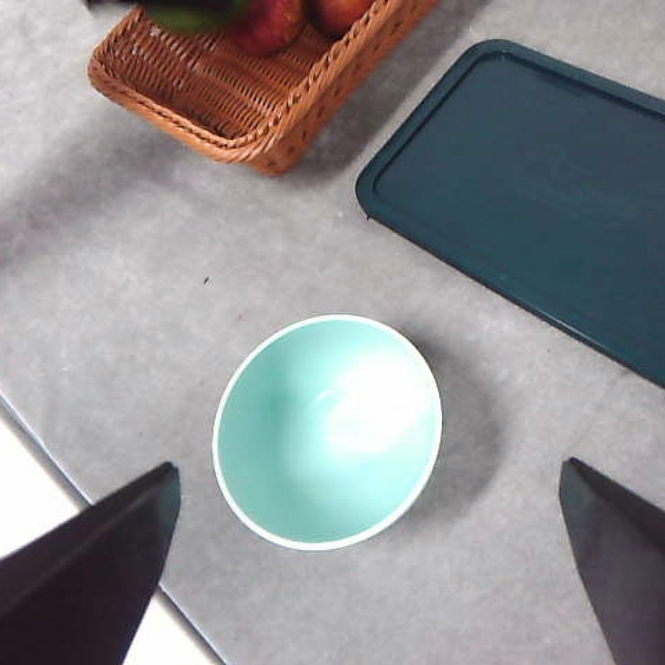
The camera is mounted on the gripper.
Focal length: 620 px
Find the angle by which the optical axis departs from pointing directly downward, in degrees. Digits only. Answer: 30
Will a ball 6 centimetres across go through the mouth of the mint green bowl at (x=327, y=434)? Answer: Yes
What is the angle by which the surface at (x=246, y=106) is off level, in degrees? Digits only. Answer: 4
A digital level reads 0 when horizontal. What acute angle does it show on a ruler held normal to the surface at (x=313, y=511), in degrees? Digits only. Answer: 32
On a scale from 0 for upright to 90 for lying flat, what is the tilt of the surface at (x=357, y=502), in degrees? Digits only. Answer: 41
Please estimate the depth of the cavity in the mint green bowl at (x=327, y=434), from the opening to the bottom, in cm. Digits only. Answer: 6
